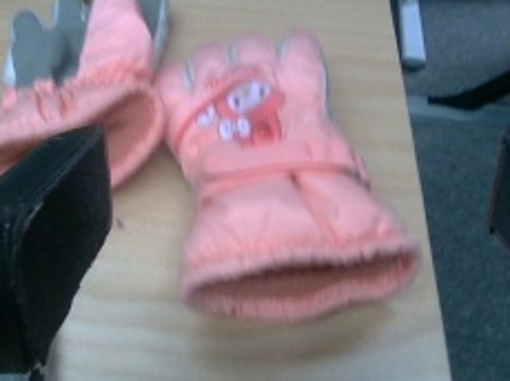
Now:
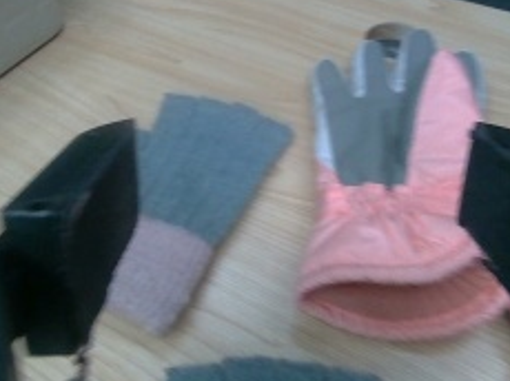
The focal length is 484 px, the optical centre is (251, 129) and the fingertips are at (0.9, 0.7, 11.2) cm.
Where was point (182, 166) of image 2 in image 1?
out of view
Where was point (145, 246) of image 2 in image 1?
out of view
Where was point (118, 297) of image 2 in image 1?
out of view
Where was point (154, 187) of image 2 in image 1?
out of view
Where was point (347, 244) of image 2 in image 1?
[3, 126]
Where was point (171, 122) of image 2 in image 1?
out of view
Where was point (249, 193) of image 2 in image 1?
out of view
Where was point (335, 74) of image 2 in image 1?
[33, 18]
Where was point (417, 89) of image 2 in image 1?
[91, 10]
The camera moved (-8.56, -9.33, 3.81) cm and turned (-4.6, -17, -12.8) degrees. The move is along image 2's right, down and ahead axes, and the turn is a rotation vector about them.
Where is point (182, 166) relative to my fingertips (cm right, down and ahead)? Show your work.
Match in image 1: out of view, so can't triangulate
Estimated depth ≈ 29.2 cm
Right of the camera = (x - centre x) * depth / focal length = (182 - 251) * 29.2 / 484 = -4.2 cm
Down from the camera = (y - centre y) * depth / focal length = (166 - 129) * 29.2 / 484 = 2.2 cm
From the fingertips = (right, down, depth) - fingertips = (-4.2, 2.2, 29.2) - (0.9, 0.7, 11.2) = (-5.1, 1.5, 18.0) cm
Between the fingers? no
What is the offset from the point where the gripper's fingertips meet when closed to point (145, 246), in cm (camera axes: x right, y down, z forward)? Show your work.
Match in image 1: out of view, so can't triangulate
Estimated depth ≈ 24.9 cm
Right of the camera = (x - centre x) * depth / focal length = (145 - 251) * 24.9 / 484 = -5.5 cm
Down from the camera = (y - centre y) * depth / focal length = (246 - 129) * 24.9 / 484 = 6.0 cm
From the fingertips = (right, down, depth) - fingertips = (-5.5, 6.0, 24.9) - (0.9, 0.7, 11.2) = (-6.4, 5.3, 13.7) cm
Between the fingers? no
